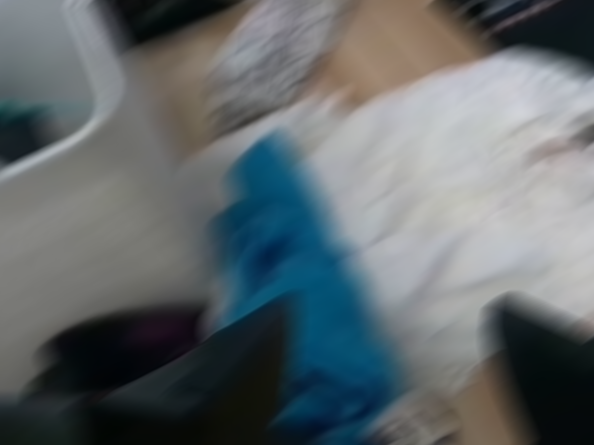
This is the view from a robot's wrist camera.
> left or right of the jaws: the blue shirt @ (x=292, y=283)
Left
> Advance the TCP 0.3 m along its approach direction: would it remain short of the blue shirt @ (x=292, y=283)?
No
